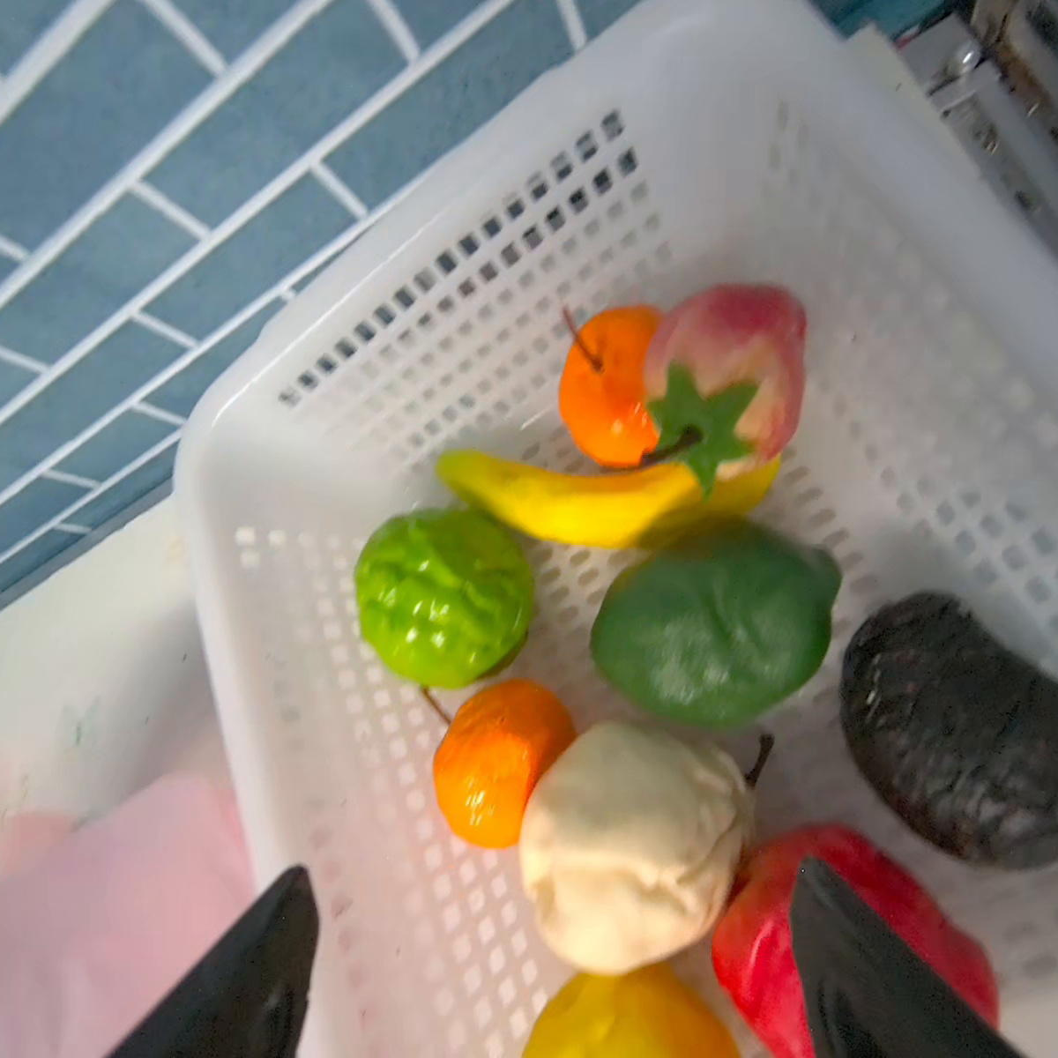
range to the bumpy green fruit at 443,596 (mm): 225
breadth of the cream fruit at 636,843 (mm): 69
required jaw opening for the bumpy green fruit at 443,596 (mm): 70
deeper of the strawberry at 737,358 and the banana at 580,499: banana
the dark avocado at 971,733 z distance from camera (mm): 165
